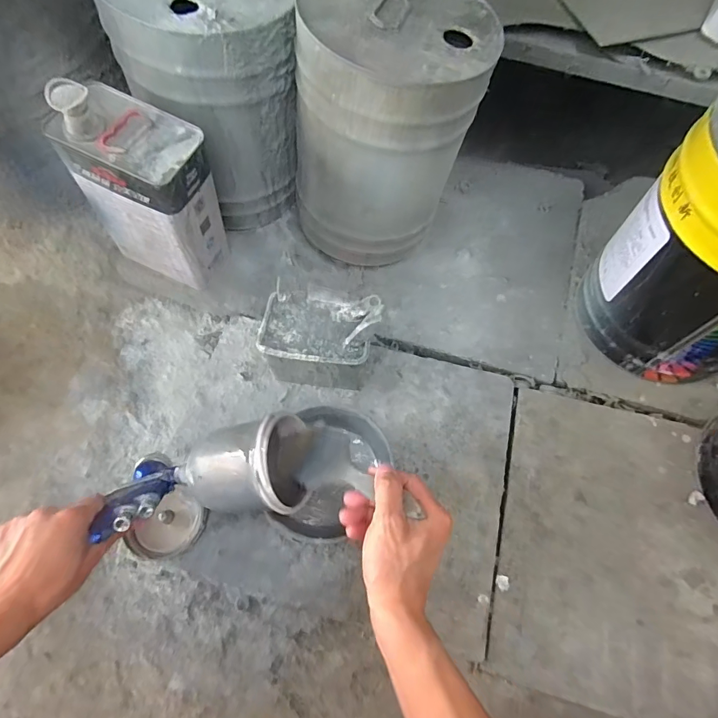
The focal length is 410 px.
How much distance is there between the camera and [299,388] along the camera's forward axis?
66.3 centimetres

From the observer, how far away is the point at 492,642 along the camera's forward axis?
52.2 centimetres

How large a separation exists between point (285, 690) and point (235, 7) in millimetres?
861

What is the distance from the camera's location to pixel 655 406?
0.67m

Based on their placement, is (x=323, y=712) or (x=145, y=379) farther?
(x=145, y=379)

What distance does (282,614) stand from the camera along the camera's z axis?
1.917 ft

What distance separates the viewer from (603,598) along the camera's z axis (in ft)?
1.78

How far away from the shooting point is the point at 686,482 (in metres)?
0.60

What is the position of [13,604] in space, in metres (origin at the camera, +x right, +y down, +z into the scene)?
(-0.287, 0.204, 0.345)

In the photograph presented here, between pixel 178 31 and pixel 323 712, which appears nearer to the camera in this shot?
pixel 178 31

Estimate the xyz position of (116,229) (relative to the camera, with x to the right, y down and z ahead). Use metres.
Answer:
(-0.382, -0.204, 0.653)

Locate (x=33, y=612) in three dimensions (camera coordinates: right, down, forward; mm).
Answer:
(-276, 215, 351)

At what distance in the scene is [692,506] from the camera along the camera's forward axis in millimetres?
585

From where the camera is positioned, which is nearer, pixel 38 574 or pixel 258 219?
pixel 38 574

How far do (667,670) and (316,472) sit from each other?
504 millimetres

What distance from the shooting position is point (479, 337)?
71.4 centimetres

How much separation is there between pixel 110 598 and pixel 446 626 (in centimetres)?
47.6

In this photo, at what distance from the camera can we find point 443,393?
2.187 ft

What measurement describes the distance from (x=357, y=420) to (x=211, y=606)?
1.114ft

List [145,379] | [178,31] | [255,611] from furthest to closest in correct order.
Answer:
[145,379] > [255,611] > [178,31]

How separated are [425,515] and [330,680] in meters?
0.36

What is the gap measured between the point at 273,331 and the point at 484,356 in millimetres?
351

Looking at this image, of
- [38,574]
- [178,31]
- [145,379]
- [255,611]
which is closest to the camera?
[38,574]
